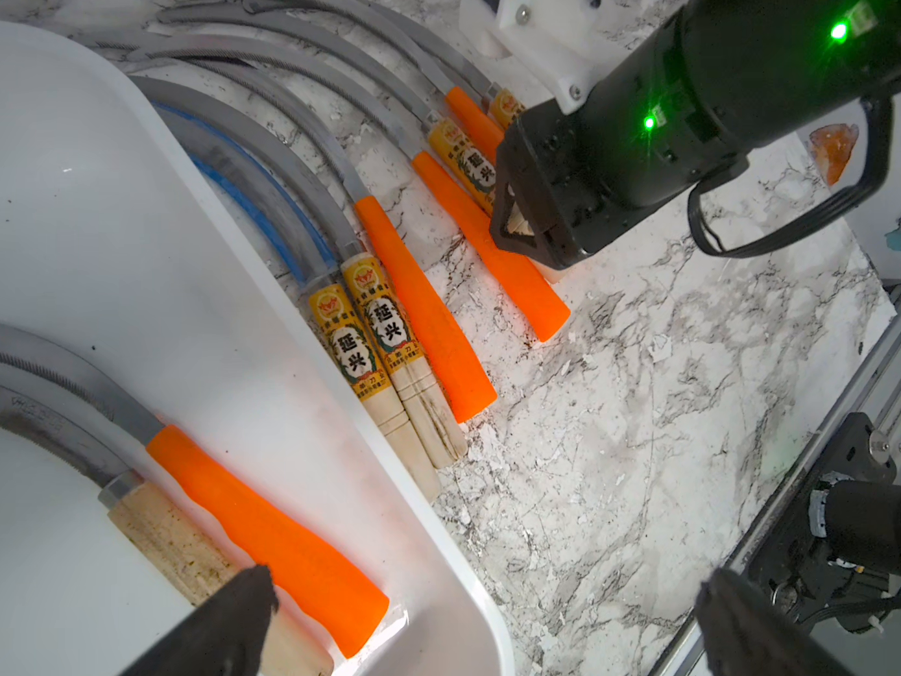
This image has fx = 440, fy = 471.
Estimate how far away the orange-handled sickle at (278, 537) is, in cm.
22.4
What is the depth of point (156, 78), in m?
0.249
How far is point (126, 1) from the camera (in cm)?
25.0
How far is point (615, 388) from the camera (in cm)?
33.1
